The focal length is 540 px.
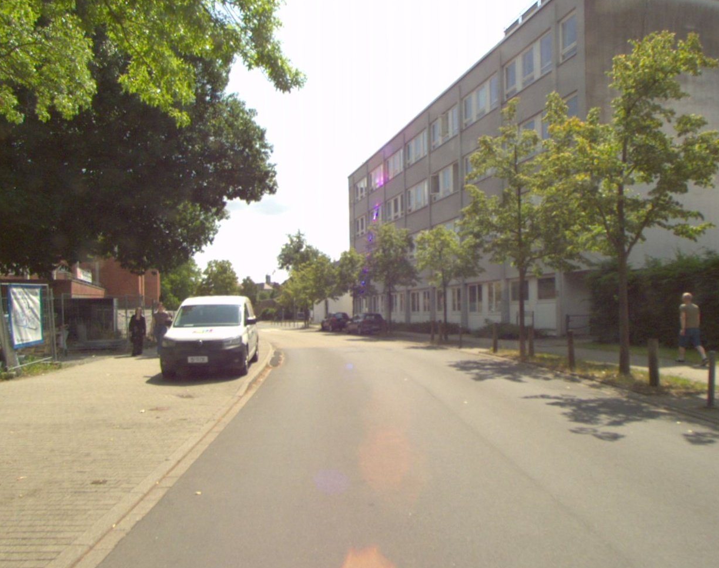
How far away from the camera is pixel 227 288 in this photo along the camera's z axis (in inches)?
1763

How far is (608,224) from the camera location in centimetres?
1151

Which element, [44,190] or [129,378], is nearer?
[129,378]

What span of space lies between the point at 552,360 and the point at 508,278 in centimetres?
1452

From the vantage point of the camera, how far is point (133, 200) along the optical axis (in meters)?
23.2

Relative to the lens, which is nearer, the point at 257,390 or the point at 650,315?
the point at 257,390

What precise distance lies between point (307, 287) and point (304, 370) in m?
39.6

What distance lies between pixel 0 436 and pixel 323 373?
24.4ft

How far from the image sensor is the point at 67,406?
899 centimetres

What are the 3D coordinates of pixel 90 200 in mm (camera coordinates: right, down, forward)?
(-11159, -3406, 22340)

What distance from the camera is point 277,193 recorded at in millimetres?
25312

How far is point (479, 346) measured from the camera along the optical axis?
829 inches

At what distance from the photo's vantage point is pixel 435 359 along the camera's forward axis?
1626 cm

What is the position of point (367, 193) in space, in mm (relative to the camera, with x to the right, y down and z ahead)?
(633, -8735, 52910)

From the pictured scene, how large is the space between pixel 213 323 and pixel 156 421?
5.55m

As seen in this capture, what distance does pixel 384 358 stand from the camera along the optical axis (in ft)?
54.1

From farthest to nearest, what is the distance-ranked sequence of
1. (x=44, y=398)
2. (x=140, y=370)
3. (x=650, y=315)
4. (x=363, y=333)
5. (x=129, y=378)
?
1. (x=363, y=333)
2. (x=650, y=315)
3. (x=140, y=370)
4. (x=129, y=378)
5. (x=44, y=398)

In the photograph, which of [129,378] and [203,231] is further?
[203,231]

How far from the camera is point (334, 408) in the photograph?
8.73 metres

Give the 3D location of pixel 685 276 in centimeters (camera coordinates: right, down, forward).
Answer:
(986, -19, 1625)

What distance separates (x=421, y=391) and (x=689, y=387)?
4822 mm

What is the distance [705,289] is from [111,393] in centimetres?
1582

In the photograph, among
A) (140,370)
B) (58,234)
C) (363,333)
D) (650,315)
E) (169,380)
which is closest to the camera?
(169,380)
